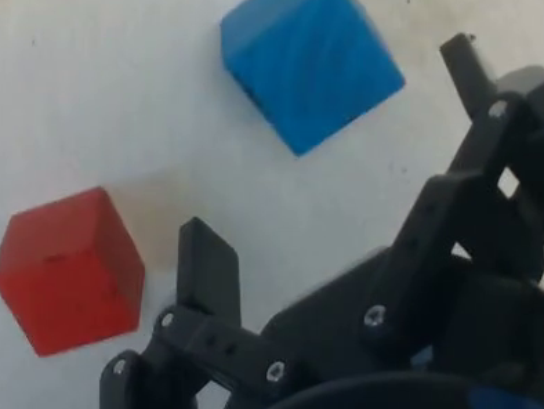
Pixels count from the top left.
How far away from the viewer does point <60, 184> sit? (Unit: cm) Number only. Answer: 38.2
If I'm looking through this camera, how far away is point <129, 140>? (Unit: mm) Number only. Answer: 373
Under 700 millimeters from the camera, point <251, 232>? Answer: yes
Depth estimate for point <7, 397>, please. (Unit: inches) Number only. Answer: 17.5
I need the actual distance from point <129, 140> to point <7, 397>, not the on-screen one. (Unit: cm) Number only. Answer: 17.1
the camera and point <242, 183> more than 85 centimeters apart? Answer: no
